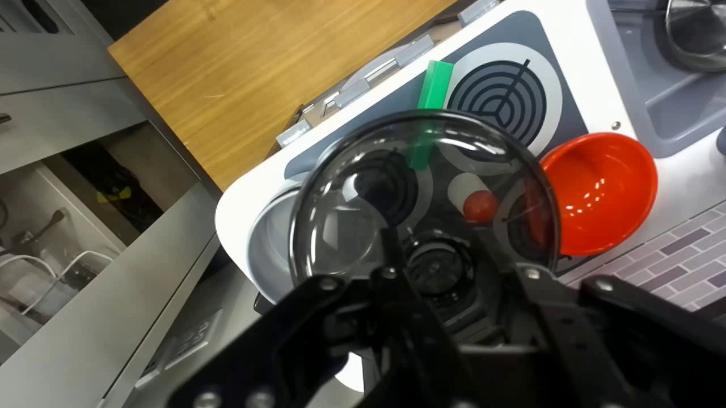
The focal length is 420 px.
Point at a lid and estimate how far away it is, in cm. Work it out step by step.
Position in the image: (447, 219)
Edge pixels: (301, 191), (557, 212)
Size in pixels = √((557 − 301)² + (212 − 191)²) = 257 px
Actual size ≈ 11.3 cm
Depth = focal length × actual size / size in pixels = 420 × 11.3 / 257 = 18.5 cm
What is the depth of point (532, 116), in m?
0.377
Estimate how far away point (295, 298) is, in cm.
11.3
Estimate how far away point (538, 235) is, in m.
0.184
